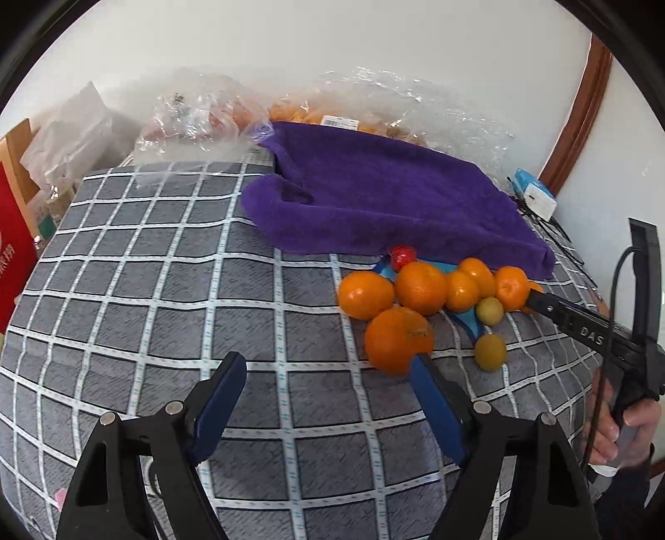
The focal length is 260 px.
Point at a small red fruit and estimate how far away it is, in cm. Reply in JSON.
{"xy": [402, 256], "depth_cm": 18.8}
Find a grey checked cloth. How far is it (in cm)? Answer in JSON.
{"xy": [153, 282], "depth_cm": 14.7}
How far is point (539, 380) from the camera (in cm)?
15.6
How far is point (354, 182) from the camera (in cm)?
26.5
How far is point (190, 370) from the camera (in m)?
0.121
